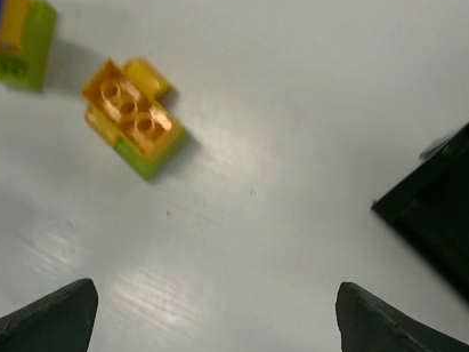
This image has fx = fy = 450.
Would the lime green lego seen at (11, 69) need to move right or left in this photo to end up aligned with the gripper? right
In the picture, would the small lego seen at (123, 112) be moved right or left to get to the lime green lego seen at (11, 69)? left
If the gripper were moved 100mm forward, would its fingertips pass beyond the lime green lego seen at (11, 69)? no
